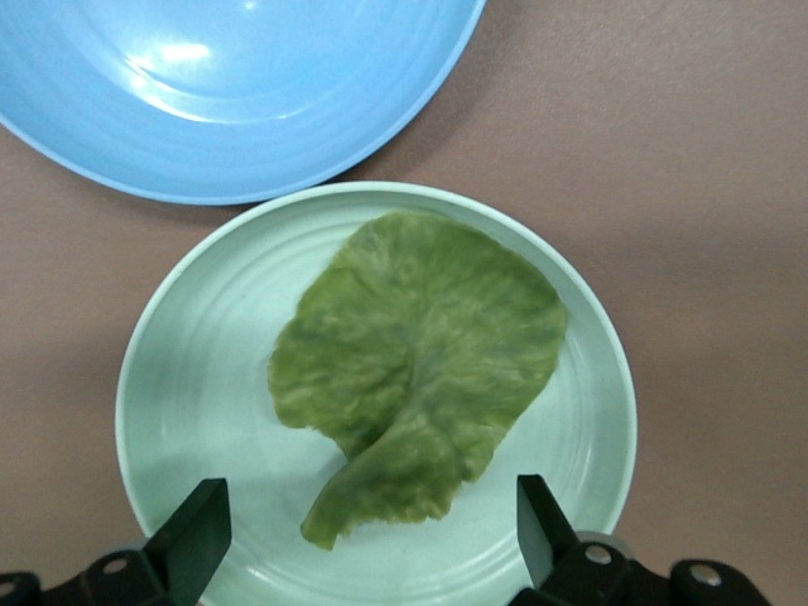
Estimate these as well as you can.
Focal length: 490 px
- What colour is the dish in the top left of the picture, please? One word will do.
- Blue
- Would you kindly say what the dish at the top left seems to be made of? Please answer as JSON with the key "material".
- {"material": "plastic"}
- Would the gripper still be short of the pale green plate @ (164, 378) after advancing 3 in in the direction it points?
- No.
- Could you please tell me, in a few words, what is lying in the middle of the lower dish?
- A lettuce leaf
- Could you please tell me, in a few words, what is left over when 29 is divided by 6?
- A remainder of 5
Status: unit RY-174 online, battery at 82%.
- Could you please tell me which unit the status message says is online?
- The unit that is online is RY-174.
